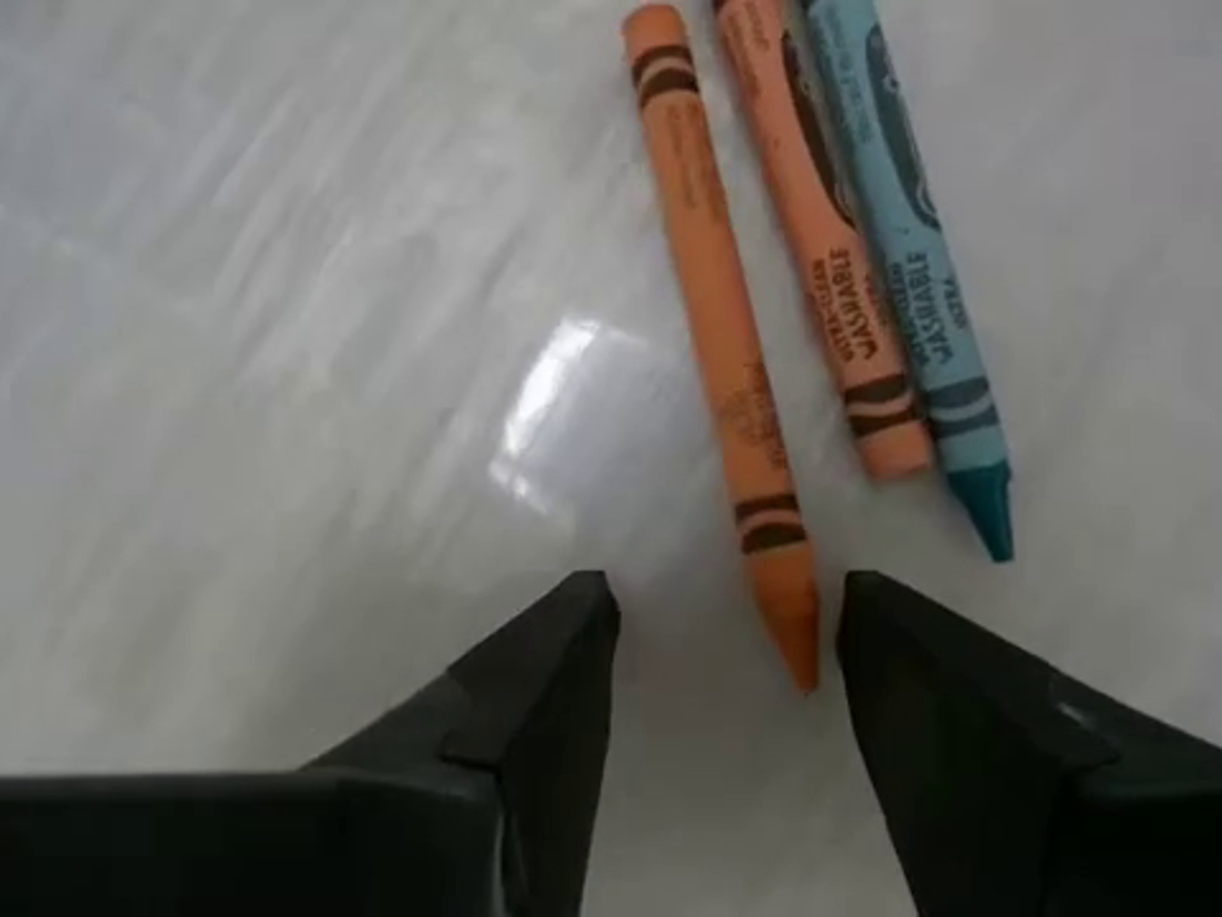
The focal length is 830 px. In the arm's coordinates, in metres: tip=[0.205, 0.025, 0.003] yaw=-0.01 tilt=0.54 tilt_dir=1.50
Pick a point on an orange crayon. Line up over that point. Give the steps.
Orange crayon: pixel (719, 357)
Where the gripper would land: (726, 606)
Gap right in the image ~ -0.001 m
Gap up in the image ~ 0.030 m
Image right, in the arm's axes = (cos(yaw), sin(yaw)) = (cos(-0.01), sin(-0.01)) = (1.000, -0.010)
Image up, in the arm's axes = (-sin(yaw), cos(yaw)) = (0.010, 1.000)
Move = gap right * image right + gap up * image up = -0.001 * (1.000, -0.010) + 0.030 * (0.010, 1.000) = (-0.001, 0.030) m
New position = tip + move = (0.205, 0.025) + (-0.001, 0.030) = (0.204, 0.055) m
Distance to move = sqrt((-0.001)**2 + 0.030**2) = 0.030 m
Lined up already (within 0.02 m)? 0.030 >= 0.02, so no
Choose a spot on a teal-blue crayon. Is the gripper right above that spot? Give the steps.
Teal-blue crayon: pixel (917, 255)
Where the gripper would land: (726, 606)
Gap right in the image ~ 0.023 m
Gap up in the image ~ 0.041 m
Image right, in the arm's axes = (cos(yaw), sin(yaw)) = (cos(-0.01), sin(-0.01)) = (1.000, -0.010)
Image up, in the arm's axes = (-sin(yaw), cos(yaw)) = (0.010, 1.000)
Move = gap right * image right + gap up * image up = 0.023 * (1.000, -0.010) + 0.041 * (0.010, 1.000) = (0.023, 0.041) m
New position = tip + move = (0.205, 0.025) + (0.023, 0.041) = (0.228, 0.066) m
Distance to move = sqrt(0.023**2 + 0.041**2) = 0.047 m
Lined up (within 0.02 m)? 0.047 >= 0.02, so no
